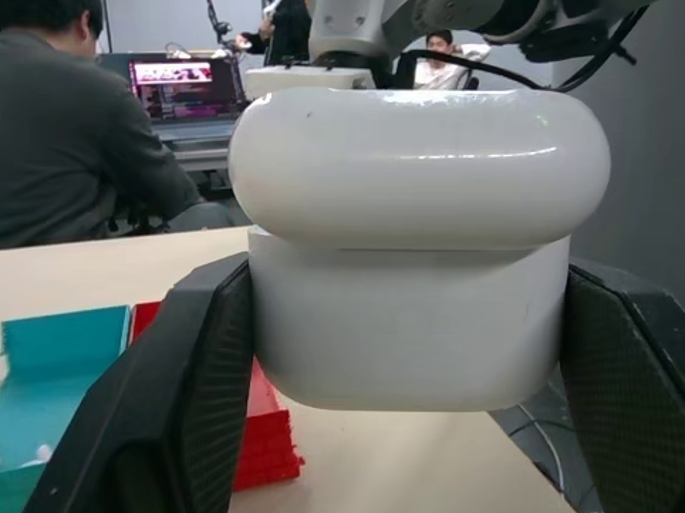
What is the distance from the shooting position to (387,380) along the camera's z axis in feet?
0.288

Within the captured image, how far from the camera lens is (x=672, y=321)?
68mm

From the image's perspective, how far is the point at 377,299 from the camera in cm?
8.4

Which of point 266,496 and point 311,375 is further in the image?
point 266,496

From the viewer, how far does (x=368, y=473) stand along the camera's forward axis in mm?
318

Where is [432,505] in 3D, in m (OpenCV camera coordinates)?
(0.049, 0.134, 0.298)

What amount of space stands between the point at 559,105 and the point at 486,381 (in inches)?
1.68

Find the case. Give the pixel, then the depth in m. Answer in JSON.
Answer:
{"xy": [418, 243], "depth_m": 0.078}

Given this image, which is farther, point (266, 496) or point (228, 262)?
point (266, 496)

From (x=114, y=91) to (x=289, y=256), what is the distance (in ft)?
3.317

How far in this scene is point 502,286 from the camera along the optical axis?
3.21 inches

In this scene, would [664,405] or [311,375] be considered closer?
[664,405]

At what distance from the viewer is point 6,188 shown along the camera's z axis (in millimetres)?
948

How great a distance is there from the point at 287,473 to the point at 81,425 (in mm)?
273

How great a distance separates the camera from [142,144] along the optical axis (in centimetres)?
99.1

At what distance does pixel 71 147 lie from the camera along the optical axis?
37.95 inches

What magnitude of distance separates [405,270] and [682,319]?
0.037 m

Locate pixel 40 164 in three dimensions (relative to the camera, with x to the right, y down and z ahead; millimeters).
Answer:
(-518, -159, 954)
